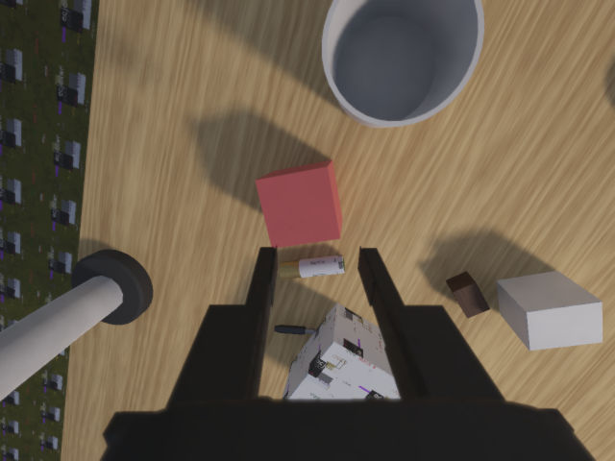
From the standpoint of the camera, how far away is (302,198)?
239mm

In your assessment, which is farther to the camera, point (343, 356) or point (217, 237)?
point (217, 237)

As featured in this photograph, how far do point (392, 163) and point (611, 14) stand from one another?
18.3 centimetres

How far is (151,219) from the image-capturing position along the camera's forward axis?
33.0 centimetres

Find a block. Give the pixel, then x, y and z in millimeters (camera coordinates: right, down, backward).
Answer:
[301,205], at (-5, -20, -241)

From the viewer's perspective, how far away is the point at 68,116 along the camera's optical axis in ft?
3.857

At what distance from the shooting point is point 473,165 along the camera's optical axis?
0.268 m

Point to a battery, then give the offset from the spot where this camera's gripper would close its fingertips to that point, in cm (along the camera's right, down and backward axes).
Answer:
(312, 267), offset (0.0, 2.2, -14.1)

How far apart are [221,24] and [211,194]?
15.0 centimetres

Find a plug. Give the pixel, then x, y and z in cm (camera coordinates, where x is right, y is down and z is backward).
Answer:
(293, 329), at (-1.5, 11.0, -33.8)

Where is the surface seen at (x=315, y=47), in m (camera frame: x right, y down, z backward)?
(0.007, -0.154, -0.257)

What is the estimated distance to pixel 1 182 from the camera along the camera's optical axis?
131.2cm

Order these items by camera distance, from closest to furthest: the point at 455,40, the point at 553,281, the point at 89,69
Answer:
the point at 455,40, the point at 553,281, the point at 89,69

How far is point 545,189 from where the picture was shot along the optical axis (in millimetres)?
265

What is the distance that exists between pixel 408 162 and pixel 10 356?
35.2cm

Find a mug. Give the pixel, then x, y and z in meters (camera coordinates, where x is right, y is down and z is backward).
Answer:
[400,57], at (0.075, -0.140, -0.247)

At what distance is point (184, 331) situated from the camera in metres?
0.371

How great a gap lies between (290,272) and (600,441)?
391 millimetres

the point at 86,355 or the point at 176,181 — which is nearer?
the point at 176,181

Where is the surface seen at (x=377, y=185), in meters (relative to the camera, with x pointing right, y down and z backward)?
(0.065, -0.042, -0.285)

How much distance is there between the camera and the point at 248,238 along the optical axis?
0.320 meters
